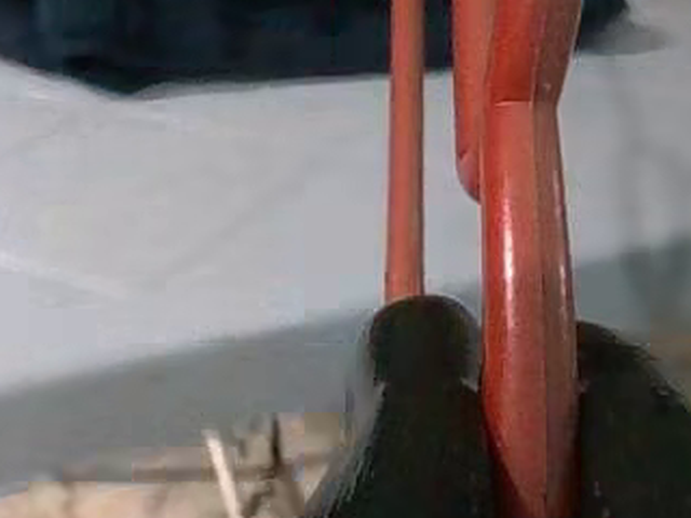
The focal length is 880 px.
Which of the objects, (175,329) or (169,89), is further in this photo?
(169,89)

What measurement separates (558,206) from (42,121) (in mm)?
349

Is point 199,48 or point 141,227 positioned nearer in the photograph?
point 141,227

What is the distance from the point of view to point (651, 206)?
325mm

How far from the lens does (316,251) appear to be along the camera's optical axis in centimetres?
30.7

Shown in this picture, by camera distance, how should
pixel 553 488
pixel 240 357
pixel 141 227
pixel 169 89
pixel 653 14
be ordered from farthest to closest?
1. pixel 653 14
2. pixel 169 89
3. pixel 141 227
4. pixel 240 357
5. pixel 553 488

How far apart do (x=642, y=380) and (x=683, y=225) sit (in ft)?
0.854

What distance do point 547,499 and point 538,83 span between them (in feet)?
0.129

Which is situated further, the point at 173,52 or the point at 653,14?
the point at 653,14

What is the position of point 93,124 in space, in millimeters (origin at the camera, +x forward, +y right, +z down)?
(388, -105, -57)

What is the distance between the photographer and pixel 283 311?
0.917 ft

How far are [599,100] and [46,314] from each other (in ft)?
0.854

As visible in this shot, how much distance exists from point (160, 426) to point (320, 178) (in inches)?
4.80

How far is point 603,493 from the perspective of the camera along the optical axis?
61 millimetres

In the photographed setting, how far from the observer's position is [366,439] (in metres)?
0.068

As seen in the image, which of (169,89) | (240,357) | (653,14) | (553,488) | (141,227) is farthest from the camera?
(653,14)

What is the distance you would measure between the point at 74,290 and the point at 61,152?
0.097m

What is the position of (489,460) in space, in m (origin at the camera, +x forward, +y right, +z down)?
(0.066, 0.011, 0.016)

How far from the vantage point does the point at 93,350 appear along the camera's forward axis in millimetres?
268

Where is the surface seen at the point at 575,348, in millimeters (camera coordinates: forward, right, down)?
(73, 20, 8)

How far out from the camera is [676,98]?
0.407 metres

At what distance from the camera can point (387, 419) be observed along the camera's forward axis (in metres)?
0.069

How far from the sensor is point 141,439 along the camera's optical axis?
27.1 cm
